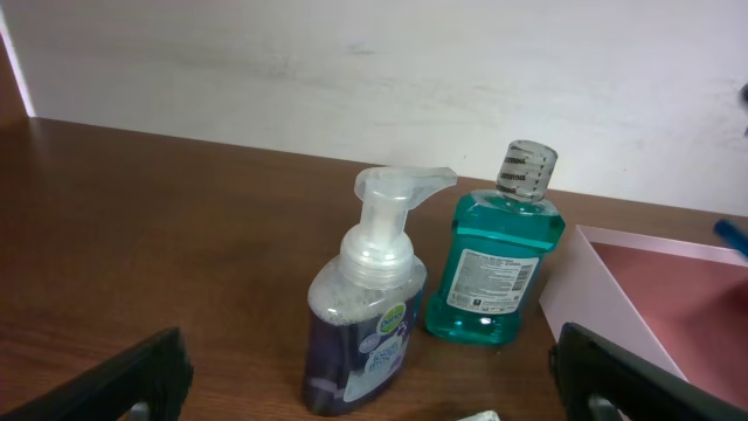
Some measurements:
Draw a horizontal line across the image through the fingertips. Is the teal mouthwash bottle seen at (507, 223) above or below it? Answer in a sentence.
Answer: The teal mouthwash bottle seen at (507, 223) appears above the fingertips in the image.
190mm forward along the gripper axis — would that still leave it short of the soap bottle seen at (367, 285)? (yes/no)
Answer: no
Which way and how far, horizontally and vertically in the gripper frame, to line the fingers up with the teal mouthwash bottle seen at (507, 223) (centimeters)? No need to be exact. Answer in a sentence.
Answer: To center the teal mouthwash bottle seen at (507, 223) on the tool axis, the gripper moves 9cm to the right and 5cm down.
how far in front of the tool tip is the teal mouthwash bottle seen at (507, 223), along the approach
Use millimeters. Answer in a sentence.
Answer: To be level with the teal mouthwash bottle seen at (507, 223), the gripper must still advance 156mm.
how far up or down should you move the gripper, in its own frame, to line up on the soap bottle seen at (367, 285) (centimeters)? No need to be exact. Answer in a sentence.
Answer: For the arm to point straight at the soap bottle seen at (367, 285), its up/down shift in the tool frame is 5cm down.
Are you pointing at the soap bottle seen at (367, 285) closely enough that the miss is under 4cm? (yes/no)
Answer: no
